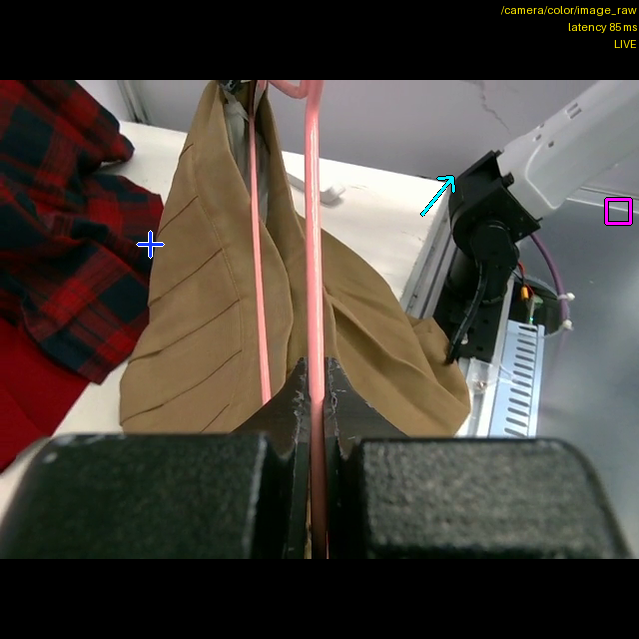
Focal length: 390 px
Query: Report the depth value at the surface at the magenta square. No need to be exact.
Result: 58 centimetres
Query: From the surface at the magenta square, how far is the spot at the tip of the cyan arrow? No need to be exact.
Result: 26 centimetres
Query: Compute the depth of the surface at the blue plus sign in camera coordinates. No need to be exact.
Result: 51 centimetres
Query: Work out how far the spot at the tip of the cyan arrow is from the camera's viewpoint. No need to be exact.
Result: 70 centimetres
